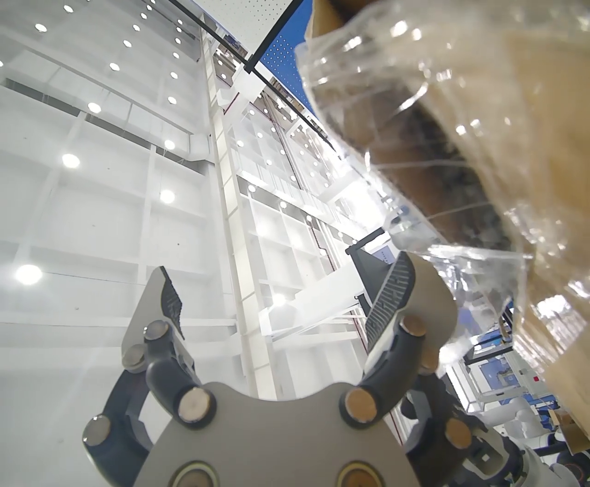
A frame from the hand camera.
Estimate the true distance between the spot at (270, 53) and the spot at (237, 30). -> I'd say 0.3 m.
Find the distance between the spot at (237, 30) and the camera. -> 1.5 m from the camera.
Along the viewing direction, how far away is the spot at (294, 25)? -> I'd estimate 1.6 m.
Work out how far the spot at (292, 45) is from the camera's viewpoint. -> Depth: 1.7 m.
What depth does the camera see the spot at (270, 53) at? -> 1.7 m from the camera.
